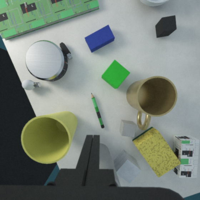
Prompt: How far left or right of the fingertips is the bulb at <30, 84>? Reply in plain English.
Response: Should be 5.9 in to the left.

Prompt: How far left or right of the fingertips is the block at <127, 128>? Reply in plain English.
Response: Should be 2.8 in to the right.

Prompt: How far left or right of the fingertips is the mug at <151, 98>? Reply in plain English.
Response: Should be 5.4 in to the right.

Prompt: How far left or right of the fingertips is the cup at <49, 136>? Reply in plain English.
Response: Should be 4.0 in to the left.

